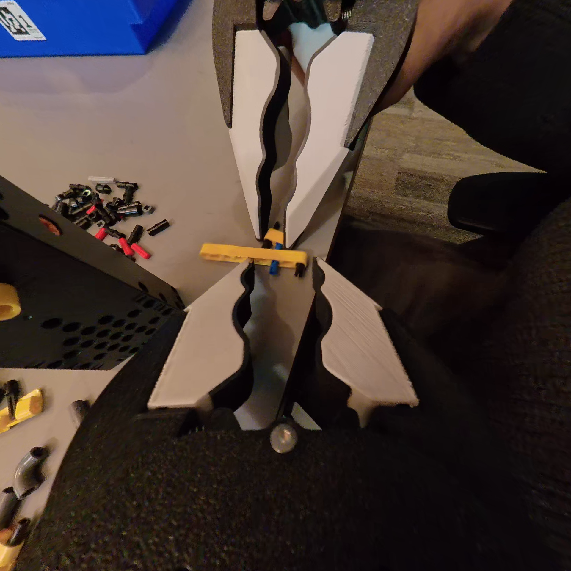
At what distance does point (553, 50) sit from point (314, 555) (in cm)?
25.3

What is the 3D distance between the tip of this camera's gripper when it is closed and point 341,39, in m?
0.11

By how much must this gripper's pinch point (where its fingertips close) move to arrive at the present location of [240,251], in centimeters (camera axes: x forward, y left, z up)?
(0.3, 2.9, 0.8)

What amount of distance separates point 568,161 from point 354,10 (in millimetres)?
195

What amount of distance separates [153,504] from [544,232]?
0.21m

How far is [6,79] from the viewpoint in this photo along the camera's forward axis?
0.27 metres

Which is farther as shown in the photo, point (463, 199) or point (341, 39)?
point (463, 199)

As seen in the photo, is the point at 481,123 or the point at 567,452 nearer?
the point at 567,452

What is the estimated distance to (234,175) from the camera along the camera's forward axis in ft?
0.62

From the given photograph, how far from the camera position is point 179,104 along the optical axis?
0.23 meters

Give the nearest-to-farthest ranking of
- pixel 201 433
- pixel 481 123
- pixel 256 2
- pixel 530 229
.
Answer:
pixel 201 433
pixel 256 2
pixel 481 123
pixel 530 229

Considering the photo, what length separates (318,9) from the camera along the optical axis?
106 millimetres

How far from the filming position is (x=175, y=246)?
0.17 meters

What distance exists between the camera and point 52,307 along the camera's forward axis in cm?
8.5

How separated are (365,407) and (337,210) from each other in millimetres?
136

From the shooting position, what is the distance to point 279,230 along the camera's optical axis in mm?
160

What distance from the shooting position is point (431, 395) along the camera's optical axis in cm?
6.4

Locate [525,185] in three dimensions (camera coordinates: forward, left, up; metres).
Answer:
(0.253, -0.254, 0.105)

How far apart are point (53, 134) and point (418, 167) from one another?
1.24 metres

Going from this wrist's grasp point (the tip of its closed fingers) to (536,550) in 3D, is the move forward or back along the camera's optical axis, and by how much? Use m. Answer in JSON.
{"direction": "back", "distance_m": 0.112}

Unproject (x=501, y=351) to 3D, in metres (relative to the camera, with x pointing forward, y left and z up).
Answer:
(0.130, -0.117, -0.036)

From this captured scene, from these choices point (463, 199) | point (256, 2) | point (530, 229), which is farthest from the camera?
point (463, 199)

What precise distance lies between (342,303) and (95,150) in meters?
0.26

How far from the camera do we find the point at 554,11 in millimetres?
129

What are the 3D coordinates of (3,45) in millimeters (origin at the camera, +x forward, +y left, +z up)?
(276, 325, 277)

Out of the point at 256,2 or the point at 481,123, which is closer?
the point at 256,2

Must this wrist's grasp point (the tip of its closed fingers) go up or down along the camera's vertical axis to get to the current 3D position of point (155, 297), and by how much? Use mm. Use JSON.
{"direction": "down", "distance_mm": 20}
